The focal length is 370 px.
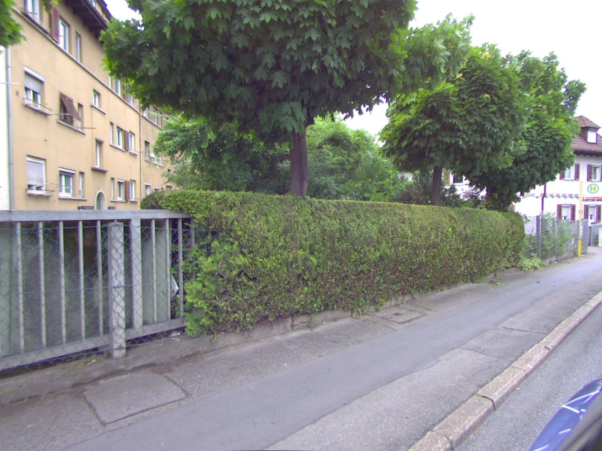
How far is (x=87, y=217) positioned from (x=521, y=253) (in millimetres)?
11406

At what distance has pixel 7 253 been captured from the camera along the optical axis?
8.62ft

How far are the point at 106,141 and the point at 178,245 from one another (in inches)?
725

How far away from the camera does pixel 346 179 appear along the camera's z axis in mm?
13118

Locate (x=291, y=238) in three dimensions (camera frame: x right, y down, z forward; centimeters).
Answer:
(-11, 14, 426)

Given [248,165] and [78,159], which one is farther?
[78,159]

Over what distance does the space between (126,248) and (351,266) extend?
2.97 metres

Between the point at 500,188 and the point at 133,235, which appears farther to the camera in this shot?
the point at 500,188

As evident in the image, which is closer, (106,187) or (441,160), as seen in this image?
(441,160)

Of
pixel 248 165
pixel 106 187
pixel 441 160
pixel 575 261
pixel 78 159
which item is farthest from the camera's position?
pixel 106 187

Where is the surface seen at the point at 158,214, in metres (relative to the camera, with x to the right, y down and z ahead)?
(-1.31, -0.10, 3.33)

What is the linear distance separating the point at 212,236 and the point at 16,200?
11.6 meters

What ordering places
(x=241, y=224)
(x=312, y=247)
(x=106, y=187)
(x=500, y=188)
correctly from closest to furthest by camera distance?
(x=241, y=224) < (x=312, y=247) < (x=500, y=188) < (x=106, y=187)

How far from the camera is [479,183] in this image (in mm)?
11685

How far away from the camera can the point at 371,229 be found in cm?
538

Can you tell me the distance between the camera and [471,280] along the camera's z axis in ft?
28.0

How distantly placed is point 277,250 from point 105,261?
1.73 metres

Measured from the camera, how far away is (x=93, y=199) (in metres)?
17.4

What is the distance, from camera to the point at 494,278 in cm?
927

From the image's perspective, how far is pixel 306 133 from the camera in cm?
491

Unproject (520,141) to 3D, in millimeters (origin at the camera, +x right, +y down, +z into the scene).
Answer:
(4559, -1684, 8126)

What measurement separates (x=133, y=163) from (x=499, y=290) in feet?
72.3

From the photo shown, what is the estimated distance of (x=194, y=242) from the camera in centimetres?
364
